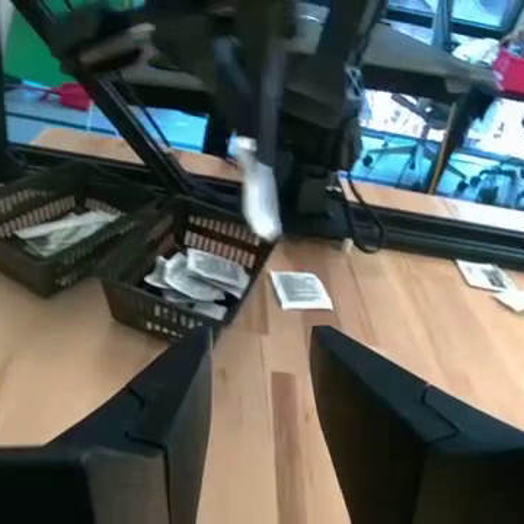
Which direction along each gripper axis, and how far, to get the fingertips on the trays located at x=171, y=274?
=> Left 6.0 cm, then down 10.9 cm, then forward 31.0 cm
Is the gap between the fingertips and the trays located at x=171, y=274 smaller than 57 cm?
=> Yes
